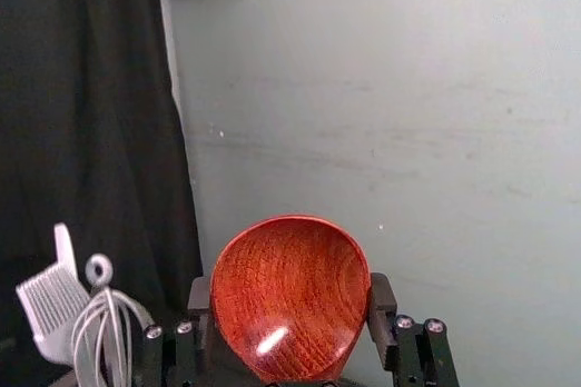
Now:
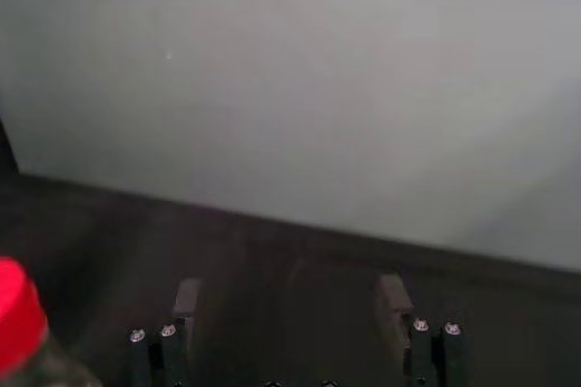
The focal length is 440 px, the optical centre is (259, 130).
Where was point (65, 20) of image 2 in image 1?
[282, 184]
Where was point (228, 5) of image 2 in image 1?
[453, 188]
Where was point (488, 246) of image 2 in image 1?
out of view
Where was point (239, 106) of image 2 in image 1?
[453, 286]
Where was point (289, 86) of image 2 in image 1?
[516, 274]
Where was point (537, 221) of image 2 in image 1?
out of view
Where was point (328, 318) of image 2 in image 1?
out of view
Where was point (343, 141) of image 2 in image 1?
out of view
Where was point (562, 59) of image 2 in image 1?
out of view
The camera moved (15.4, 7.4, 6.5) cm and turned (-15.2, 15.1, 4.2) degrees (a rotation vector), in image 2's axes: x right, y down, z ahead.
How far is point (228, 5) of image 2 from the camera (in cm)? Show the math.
Match in image 1: (453, 188)
Lens distortion: small
Corrected for the turn = (453, 188) rotated by (15.2, -15.1, -4.2) degrees = (326, 61)
Shift in x = 326 - 228 = 98 px
Pixels from centre = 326 - 259 = 67 px
Depth = (focal length * move right - pixels from centre * move ahead) / shift = (440 * 15.4 - 67 * 6.5) / 98 = (6776 - 435.5) / 98 = 6340.5 / 98 = 64.7 cm
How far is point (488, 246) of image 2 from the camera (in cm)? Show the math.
Match in image 1: out of view, so can't triangulate
Estimated depth ≈ 71.5 cm
